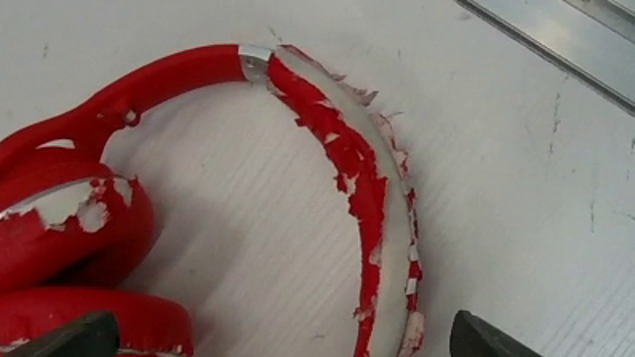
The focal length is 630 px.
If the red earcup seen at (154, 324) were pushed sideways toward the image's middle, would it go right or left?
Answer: right
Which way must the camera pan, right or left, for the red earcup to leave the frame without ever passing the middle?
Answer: right
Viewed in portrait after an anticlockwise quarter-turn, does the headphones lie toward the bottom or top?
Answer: bottom
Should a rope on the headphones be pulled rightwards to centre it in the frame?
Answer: yes
